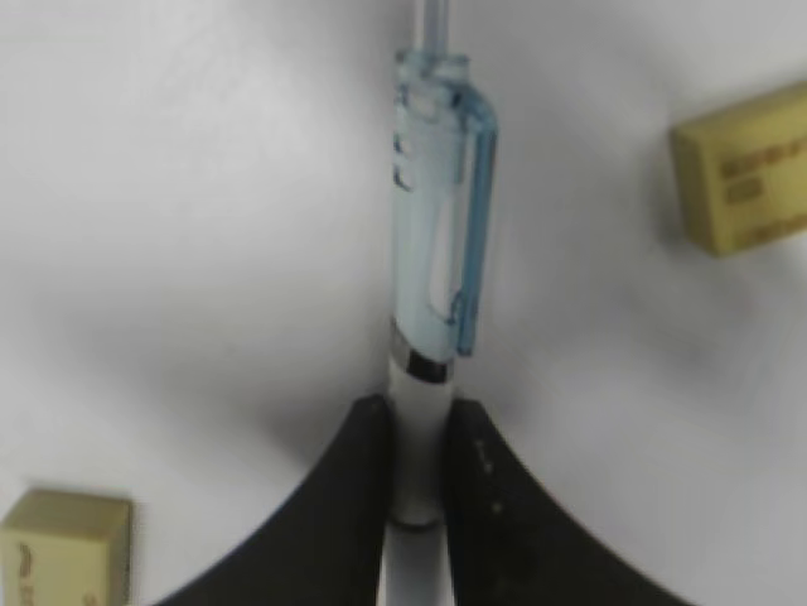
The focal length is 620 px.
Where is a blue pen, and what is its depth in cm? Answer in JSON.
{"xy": [435, 150], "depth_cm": 9.1}
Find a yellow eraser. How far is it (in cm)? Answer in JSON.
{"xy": [740, 157], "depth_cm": 9.7}
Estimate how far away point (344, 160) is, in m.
0.105
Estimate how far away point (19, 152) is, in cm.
10.3
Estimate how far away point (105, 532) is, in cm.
12.4
